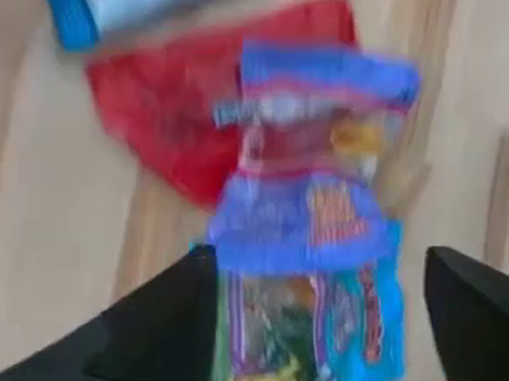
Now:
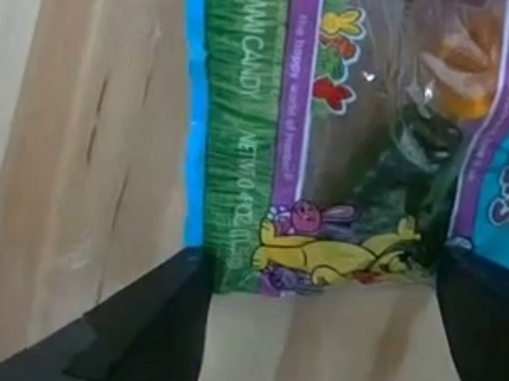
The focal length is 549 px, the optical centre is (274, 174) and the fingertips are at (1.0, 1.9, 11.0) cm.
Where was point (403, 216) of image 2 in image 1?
[292, 358]
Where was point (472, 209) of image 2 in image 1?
[320, 352]
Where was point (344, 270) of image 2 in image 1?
out of view
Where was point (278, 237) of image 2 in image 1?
out of view
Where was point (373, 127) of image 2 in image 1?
[270, 318]
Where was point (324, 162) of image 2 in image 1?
[252, 346]
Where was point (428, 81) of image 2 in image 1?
[289, 302]
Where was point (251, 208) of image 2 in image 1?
[221, 372]
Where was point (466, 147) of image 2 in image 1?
[312, 322]
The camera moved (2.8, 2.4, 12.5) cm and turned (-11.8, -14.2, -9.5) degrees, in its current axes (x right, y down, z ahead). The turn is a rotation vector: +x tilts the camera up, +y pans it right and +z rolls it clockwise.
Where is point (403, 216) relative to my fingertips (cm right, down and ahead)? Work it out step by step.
Same point in image 1: (292, 358)
Lens distortion: small, but the parallax is too slight for a reliable depth
Depth by eye: about 10.0 cm
Right of the camera = (x - centre x) * depth / focal length = (403 - 274) * 10.0 / 549 = 2.3 cm
Down from the camera = (y - centre y) * depth / focal length = (216 - 174) * 10.0 / 549 = 0.8 cm
Offset = (right, down, depth) - fingertips = (2.3, 0.8, 10.0) - (1.0, 1.9, 11.0) = (1.3, -1.1, -1.0) cm
Between the fingers? maybe
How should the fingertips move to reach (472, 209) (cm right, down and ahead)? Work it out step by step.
Same point in image 1: (320, 352)
Lens distortion: too large to triangulate
Depth by eye: about 10.1 cm
Right of the camera = (x - centre x) * depth / focal length = (472 - 274) * 10.1 / 549 = 3.6 cm
Down from the camera = (y - centre y) * depth / focal length = (209 - 174) * 10.1 / 549 = 0.6 cm
Offset = (right, down, depth) - fingertips = (3.6, 0.6, 10.1) - (1.0, 1.9, 11.0) = (2.6, -1.3, -0.9) cm
Between the fingers? maybe
